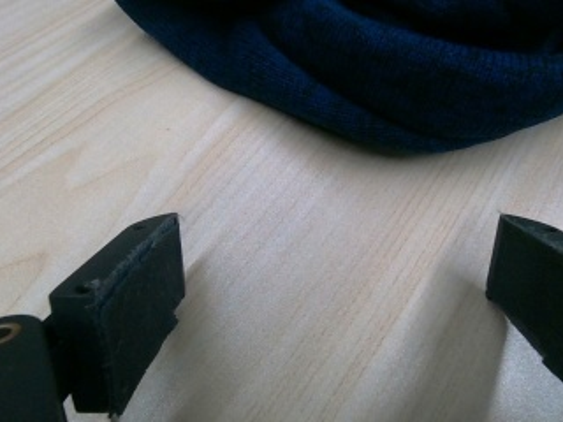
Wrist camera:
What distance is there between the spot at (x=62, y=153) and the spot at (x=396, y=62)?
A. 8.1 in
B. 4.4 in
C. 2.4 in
B

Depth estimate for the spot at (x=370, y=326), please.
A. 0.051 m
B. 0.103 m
B

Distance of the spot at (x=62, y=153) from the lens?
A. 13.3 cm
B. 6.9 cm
A

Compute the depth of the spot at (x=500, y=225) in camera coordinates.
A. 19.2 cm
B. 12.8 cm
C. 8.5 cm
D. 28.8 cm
C

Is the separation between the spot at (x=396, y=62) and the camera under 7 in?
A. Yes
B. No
A

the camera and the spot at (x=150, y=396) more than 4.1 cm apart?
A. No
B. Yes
B

